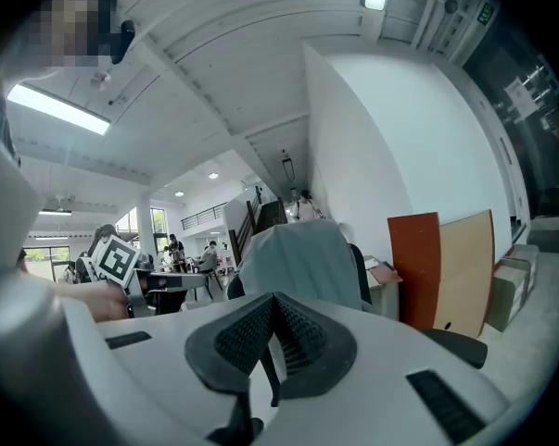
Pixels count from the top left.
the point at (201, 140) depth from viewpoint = 1.93 m.
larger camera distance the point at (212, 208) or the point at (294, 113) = The point at (212, 208).
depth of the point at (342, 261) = 0.43 m.
